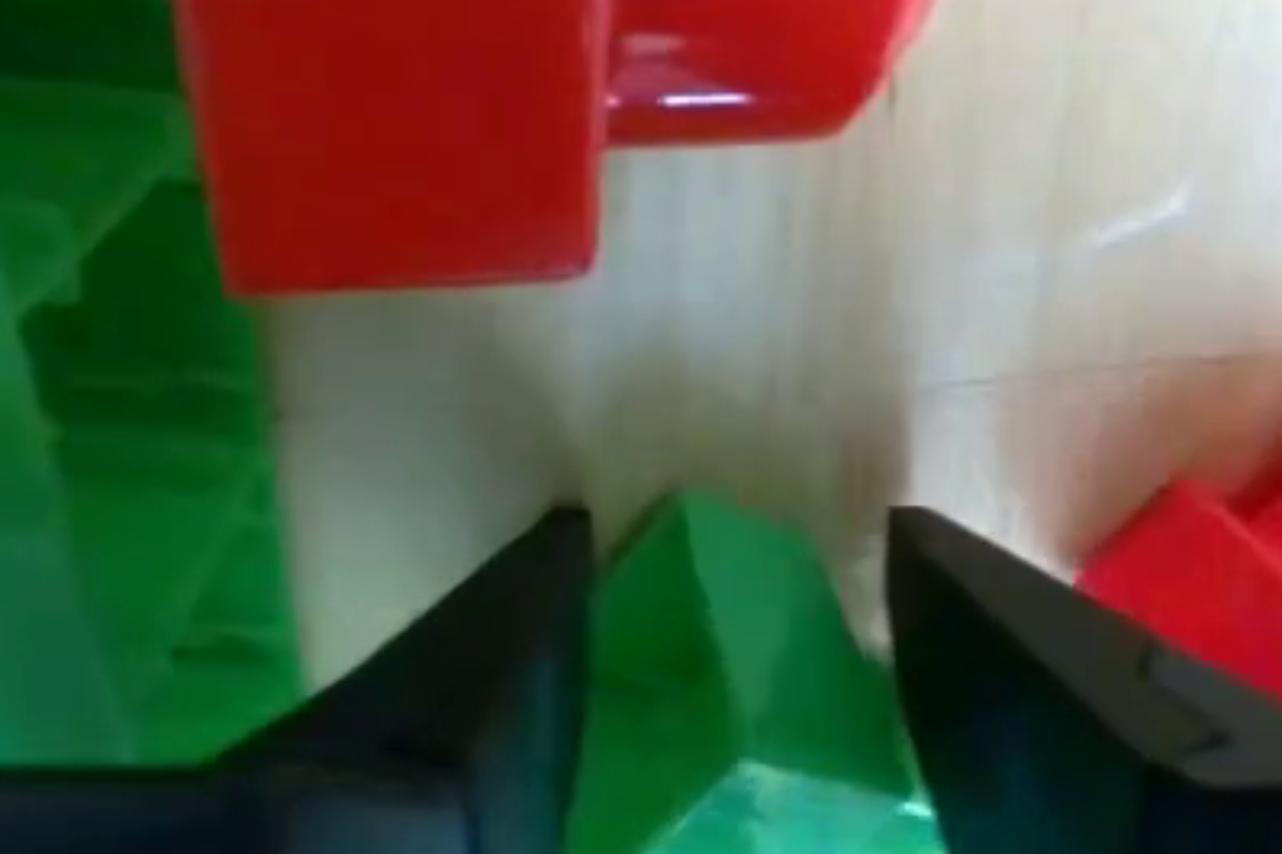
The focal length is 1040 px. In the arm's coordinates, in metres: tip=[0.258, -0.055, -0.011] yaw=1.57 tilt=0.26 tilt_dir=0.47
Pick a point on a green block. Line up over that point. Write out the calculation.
Green block: pixel (719, 655)
Going straight down, the gripper lands at: (742, 546)
Error right in the image: about -0.006 m
Error up in the image: about 0.006 m (as if seen from straight overhead; perspective puts the point's pixel below the landing spot)
Image right, in the arm's axes = (cos(yaw), sin(yaw)) = (cos(1.57), sin(1.57)) = (0.001, 1.000)
Image up, in the arm's axes = (-sin(yaw), cos(yaw)) = (-1.000, 0.001)
Move = error right * image right + error up * image up = -0.006 * (0.001, 1.000) + 0.006 * (-1.000, 0.001) = (-0.006, -0.006) m
New position = tip + move = (0.258, -0.055) + (-0.006, -0.006) = (0.252, -0.061) m
Distance to move = sqrt((-0.006)^2 + (-0.006)^2) = 0.008 m
Lined up before moving (within 0.02 m)? 0.008 < 0.02, so yes
